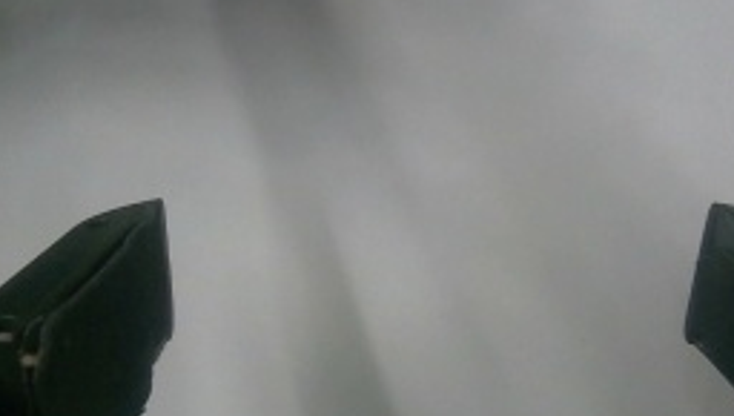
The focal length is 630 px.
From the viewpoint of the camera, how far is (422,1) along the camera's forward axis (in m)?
0.229

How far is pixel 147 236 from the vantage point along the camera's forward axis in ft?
0.281

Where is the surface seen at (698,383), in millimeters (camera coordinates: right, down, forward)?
(75, 40, 142)

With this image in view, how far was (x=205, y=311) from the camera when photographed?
16.7cm

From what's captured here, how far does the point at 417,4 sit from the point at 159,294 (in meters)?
0.171

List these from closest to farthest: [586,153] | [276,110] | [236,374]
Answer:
[236,374] < [586,153] < [276,110]

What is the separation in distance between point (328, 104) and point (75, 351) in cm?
14.6

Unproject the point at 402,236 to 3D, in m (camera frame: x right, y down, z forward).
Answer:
(0.010, 0.008, 0.173)

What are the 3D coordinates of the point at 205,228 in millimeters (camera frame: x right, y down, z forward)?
(-47, 6, 183)

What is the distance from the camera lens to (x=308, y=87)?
0.210m

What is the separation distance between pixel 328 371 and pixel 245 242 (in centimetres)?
4.6

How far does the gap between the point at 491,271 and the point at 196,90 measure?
12.0 centimetres

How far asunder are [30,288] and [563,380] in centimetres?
11.7

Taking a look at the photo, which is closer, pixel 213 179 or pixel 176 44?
pixel 213 179

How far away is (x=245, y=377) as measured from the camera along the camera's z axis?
155 millimetres

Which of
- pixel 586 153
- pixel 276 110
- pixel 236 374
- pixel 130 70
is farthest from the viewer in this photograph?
pixel 130 70

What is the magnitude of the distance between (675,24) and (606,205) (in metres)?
0.080

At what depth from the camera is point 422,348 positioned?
0.154 metres

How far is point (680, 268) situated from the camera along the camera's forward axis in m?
0.158

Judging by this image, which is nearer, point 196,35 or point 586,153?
point 586,153

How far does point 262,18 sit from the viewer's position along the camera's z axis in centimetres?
23.4

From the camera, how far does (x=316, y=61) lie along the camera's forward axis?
0.217 meters

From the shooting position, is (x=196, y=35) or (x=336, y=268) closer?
(x=336, y=268)
